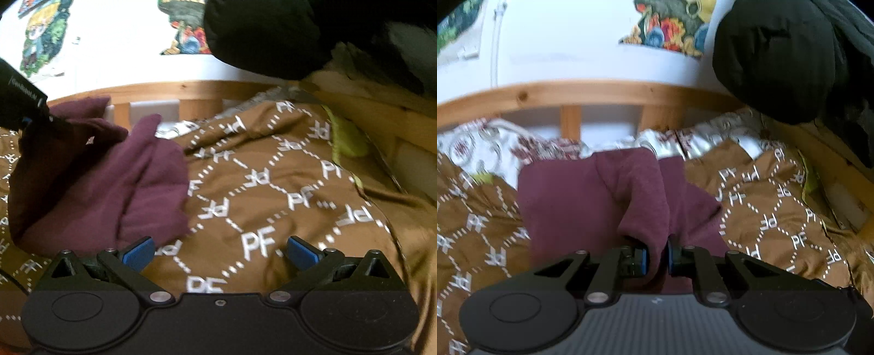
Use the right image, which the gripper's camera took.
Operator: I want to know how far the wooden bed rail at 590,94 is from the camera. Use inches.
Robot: roughly 14.3in
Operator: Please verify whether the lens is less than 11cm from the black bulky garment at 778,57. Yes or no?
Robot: no
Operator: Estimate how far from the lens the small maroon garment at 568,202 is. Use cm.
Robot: roughly 22.6cm
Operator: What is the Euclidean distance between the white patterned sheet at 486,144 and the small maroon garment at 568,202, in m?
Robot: roughly 0.244m
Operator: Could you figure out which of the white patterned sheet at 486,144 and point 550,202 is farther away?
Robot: the white patterned sheet at 486,144
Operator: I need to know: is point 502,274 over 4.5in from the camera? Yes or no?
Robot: yes
